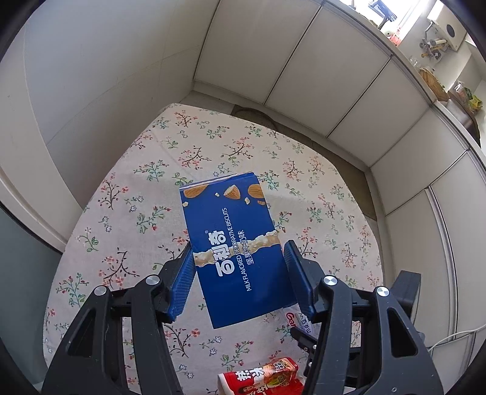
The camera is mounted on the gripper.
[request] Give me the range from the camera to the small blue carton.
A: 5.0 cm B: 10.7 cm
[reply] B: 10.7 cm
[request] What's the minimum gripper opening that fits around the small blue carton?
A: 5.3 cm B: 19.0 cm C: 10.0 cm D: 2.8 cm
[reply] A: 5.3 cm
